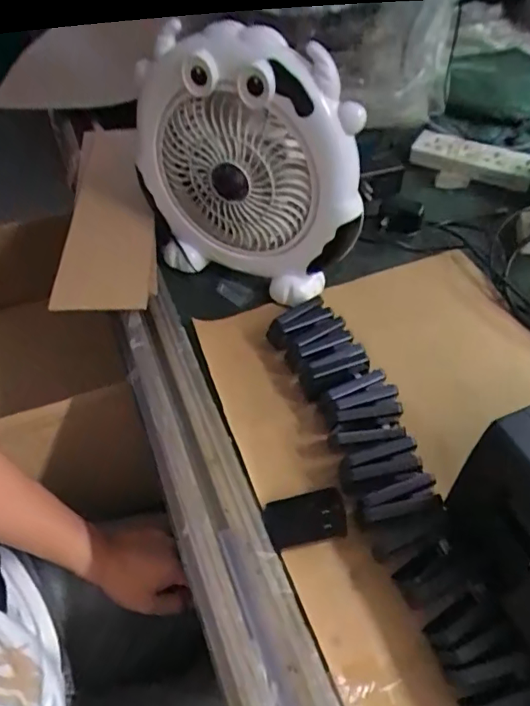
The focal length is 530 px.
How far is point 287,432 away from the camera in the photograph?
524mm

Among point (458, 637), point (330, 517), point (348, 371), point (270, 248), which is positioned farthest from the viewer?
point (270, 248)

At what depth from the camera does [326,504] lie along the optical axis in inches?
17.68

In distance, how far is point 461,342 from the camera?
62.2cm

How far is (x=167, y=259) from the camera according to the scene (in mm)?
655

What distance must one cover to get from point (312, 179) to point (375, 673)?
1.399 ft

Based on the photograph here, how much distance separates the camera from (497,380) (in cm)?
64.0

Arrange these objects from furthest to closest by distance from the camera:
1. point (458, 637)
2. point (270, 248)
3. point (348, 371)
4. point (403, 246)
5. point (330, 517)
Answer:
point (403, 246)
point (270, 248)
point (348, 371)
point (330, 517)
point (458, 637)

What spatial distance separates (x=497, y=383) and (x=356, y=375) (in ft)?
0.760

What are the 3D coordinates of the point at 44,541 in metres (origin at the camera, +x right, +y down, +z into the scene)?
(-0.214, 0.182, 0.509)

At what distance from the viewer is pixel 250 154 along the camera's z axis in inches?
20.84

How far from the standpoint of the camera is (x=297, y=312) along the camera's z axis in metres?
0.570

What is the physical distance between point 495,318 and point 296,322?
23.8 centimetres

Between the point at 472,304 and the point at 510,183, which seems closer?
the point at 472,304

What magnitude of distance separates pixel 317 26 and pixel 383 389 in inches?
16.81

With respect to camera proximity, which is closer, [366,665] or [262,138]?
[366,665]

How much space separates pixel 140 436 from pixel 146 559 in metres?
0.178

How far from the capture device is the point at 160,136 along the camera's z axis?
556 millimetres

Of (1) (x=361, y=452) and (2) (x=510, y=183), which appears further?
(2) (x=510, y=183)

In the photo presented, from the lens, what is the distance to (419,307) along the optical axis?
2.034 feet

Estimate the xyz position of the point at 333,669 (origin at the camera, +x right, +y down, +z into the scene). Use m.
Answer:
(0.050, 0.232, 0.386)

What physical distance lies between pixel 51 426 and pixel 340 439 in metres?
0.358

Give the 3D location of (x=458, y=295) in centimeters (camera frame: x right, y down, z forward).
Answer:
(22.5, -6.7, 61.2)
